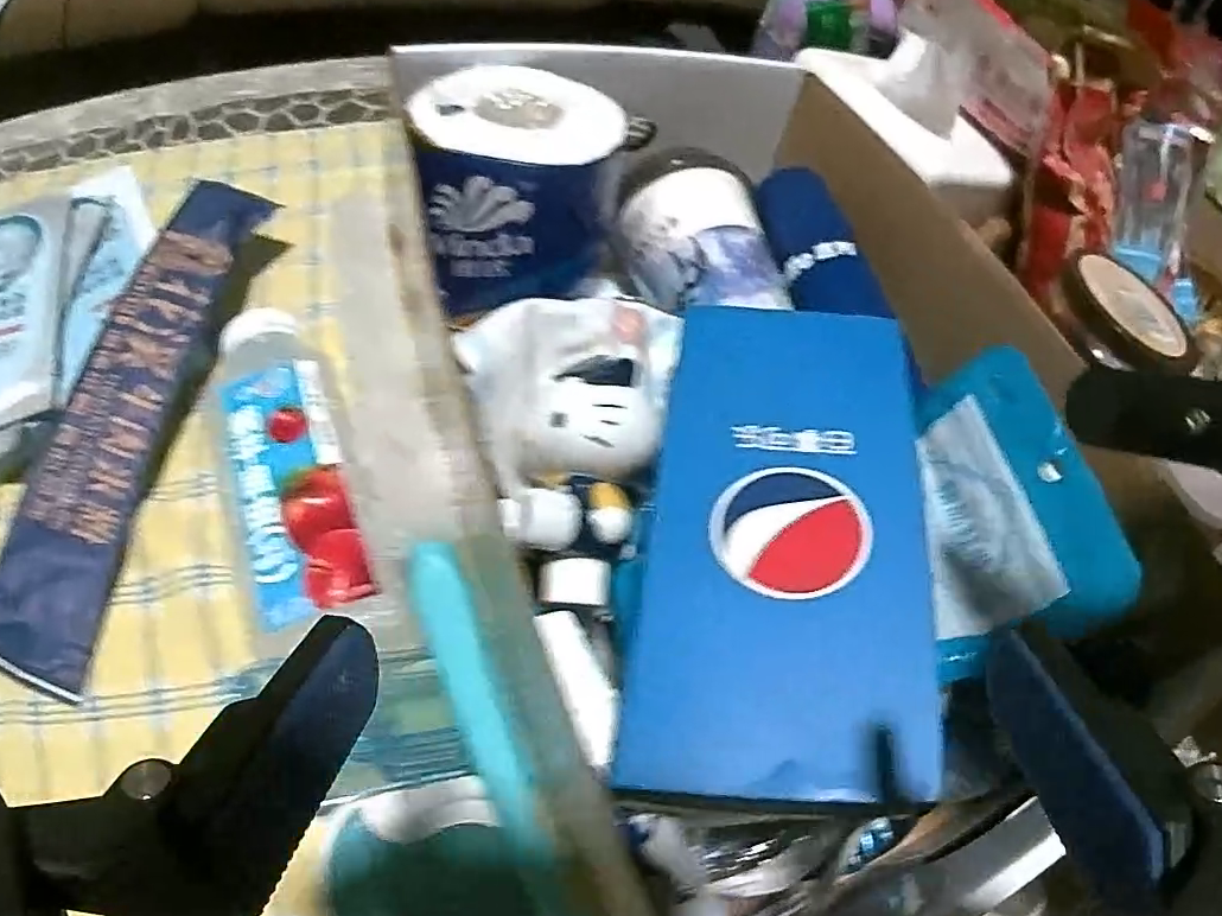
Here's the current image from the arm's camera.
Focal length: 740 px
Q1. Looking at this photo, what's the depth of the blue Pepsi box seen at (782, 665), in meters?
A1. 0.168 meters

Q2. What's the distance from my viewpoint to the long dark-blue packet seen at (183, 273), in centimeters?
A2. 28.7 centimeters

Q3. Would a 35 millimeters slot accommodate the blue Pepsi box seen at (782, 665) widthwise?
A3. no

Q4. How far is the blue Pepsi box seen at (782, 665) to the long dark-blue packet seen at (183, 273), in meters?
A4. 0.315 meters

